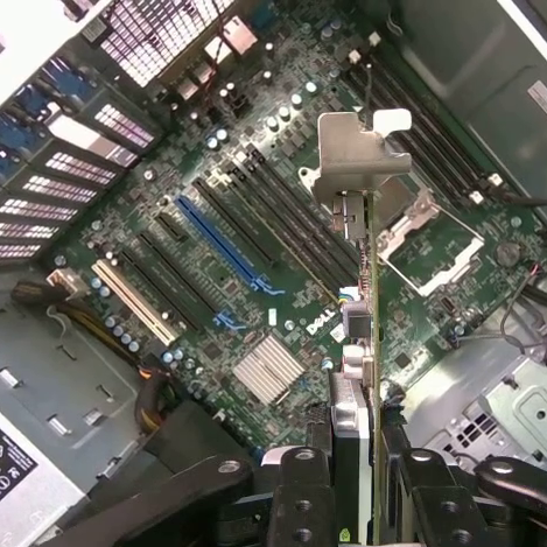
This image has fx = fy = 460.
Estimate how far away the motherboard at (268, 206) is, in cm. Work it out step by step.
Physical size ≈ 29.6 cm
Opposite edges: (171, 103), (425, 372)
Apparent size = √((425 - 171)² + (372 - 103)²) = 370 px
Distance = focal length · physical size / apparent size = 460 · 29.6 / 370 = 36.8 cm
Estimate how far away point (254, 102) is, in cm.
36.2
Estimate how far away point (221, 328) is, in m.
0.376
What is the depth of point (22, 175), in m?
0.263
